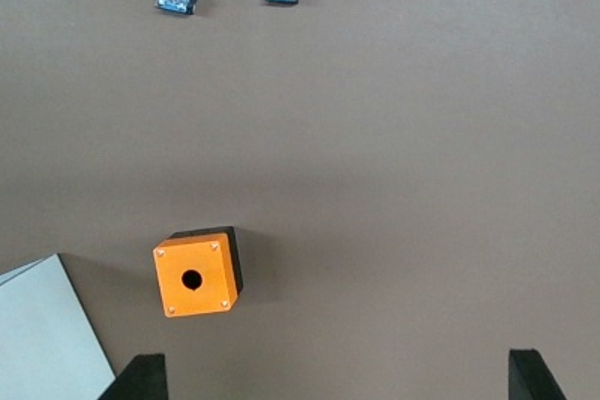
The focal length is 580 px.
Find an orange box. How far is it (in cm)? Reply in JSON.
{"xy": [198, 261], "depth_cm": 61.2}
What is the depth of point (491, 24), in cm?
63.6
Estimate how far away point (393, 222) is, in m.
0.668
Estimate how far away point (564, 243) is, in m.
0.669
